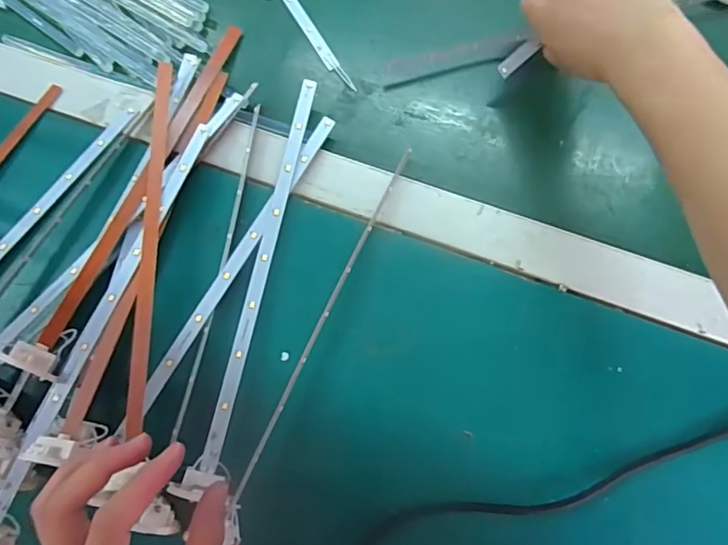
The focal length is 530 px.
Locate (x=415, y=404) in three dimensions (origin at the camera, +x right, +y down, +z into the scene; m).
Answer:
(0.034, 0.087, 0.350)

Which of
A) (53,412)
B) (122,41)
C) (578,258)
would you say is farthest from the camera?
(122,41)

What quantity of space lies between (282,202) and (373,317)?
10.3cm

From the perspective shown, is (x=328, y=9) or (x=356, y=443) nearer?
(x=356, y=443)

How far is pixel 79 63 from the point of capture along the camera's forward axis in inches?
16.45

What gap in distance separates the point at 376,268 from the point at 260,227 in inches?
3.37

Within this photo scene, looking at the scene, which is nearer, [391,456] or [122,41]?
[391,456]

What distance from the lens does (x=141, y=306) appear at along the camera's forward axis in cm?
34.1

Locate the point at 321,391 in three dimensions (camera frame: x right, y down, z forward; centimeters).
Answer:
(-2.8, 7.9, 35.4)

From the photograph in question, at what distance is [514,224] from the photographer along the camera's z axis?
0.377 meters

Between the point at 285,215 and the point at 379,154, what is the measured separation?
86 mm

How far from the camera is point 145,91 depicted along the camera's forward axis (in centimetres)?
41.4

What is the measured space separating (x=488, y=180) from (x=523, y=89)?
7.4cm

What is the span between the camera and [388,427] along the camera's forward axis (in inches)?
13.76

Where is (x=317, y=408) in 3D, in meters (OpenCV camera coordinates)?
(-0.030, 0.090, 0.352)

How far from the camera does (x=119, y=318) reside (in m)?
0.338

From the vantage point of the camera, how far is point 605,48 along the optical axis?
30.8 cm

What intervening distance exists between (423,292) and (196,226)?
16.6cm

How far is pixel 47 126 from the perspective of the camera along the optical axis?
0.402 meters

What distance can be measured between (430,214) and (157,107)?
0.211 m

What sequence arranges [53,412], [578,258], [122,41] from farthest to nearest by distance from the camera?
[122,41] > [578,258] > [53,412]

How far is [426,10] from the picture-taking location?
1.403 ft
